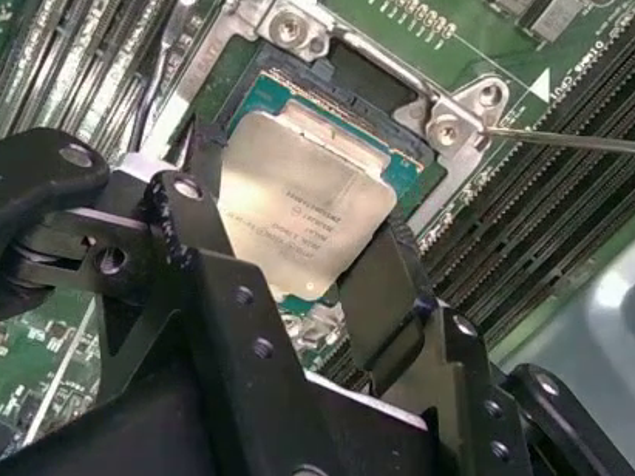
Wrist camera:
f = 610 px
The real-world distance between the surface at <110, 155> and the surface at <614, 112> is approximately 0.128 meters.
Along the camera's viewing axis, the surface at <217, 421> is 0.072 meters out.
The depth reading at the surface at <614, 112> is 0.161 meters.
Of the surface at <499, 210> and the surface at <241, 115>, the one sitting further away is the surface at <499, 210>.
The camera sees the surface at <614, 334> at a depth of 0.177 meters.
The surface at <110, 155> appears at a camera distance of 0.154 meters.
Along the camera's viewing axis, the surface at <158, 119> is 0.151 meters out.
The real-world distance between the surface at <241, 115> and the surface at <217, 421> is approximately 0.091 meters.
